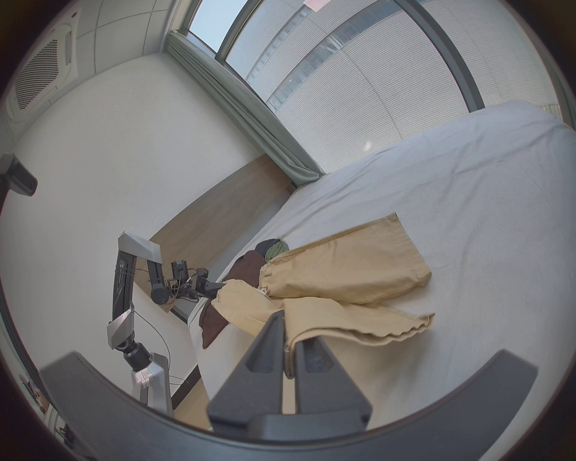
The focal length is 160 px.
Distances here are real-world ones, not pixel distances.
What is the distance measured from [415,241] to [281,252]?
446 mm

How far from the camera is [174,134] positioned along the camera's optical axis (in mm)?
962

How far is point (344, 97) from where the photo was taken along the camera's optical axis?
2.795 feet

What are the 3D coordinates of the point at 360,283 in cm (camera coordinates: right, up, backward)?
(13.2, -9.2, -25.2)

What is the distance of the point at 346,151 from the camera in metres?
1.12

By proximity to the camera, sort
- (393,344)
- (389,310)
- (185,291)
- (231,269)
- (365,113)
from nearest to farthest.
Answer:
(393,344) → (389,310) → (185,291) → (231,269) → (365,113)

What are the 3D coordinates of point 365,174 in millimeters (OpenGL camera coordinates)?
(408, 291, -723)

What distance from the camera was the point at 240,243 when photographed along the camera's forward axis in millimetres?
1116

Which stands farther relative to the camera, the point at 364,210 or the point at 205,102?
the point at 205,102

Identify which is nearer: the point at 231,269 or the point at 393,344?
the point at 393,344

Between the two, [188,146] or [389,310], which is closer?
[389,310]

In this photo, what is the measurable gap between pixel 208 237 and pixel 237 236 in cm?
20.8

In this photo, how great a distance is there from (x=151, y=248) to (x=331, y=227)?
620 mm

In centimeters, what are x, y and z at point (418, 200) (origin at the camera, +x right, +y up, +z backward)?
(35.9, 8.3, -34.0)

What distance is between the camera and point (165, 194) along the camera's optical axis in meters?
0.90

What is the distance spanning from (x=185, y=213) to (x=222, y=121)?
37.97 inches

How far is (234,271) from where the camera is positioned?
0.66m

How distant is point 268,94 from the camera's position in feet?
3.55

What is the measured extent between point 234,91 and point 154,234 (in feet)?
4.29

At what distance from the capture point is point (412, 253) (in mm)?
241

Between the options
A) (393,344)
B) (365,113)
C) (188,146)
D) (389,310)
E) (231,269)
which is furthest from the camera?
(188,146)

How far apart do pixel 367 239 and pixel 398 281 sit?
164 millimetres

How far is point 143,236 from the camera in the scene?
2.540 feet
